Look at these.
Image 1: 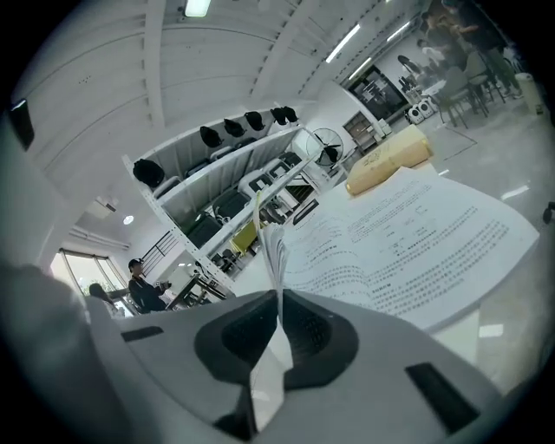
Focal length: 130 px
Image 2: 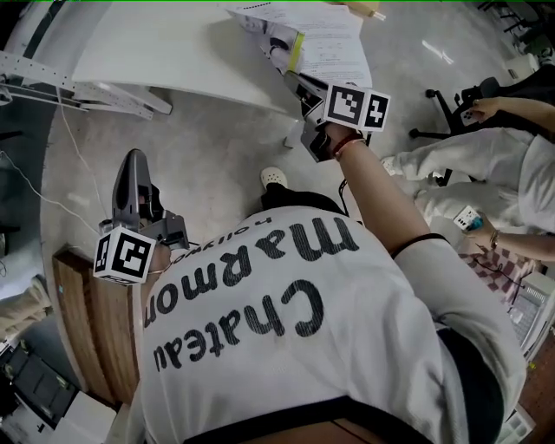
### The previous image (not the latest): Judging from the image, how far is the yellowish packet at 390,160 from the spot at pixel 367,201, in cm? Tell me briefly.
Approximately 10.4 centimetres.

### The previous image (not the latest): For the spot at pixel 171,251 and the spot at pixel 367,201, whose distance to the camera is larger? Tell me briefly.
The spot at pixel 171,251 is the more distant one.

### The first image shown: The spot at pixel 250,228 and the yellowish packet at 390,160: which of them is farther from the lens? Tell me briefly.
The spot at pixel 250,228 is deeper.

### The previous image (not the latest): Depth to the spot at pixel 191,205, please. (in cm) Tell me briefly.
That's 104.9 centimetres.

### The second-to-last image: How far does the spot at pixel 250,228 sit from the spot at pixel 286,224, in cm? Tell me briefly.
I get 192.4 centimetres.

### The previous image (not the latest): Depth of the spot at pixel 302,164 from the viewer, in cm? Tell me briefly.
I'd estimate 127.8 centimetres.

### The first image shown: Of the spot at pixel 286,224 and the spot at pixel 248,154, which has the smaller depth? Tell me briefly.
The spot at pixel 286,224 is closer to the camera.

